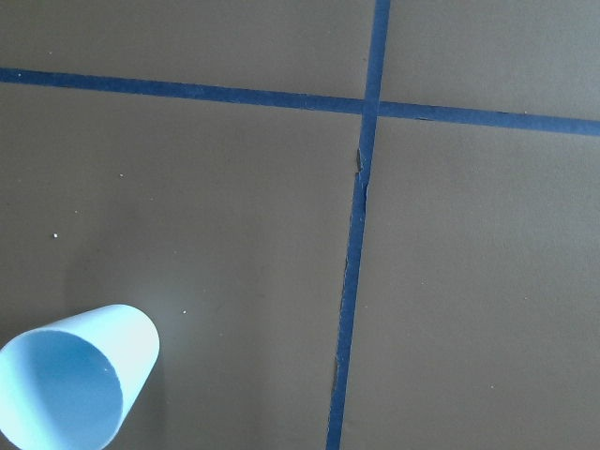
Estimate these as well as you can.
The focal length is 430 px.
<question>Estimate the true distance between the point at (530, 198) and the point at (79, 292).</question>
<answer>32.5 centimeters</answer>
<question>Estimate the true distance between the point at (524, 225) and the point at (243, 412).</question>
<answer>24.1 centimeters</answer>
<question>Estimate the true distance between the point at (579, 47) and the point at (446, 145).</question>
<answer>10.8 centimeters</answer>
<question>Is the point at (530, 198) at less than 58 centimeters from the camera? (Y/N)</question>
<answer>Y</answer>
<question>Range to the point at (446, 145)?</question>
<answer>29.5 centimeters</answer>
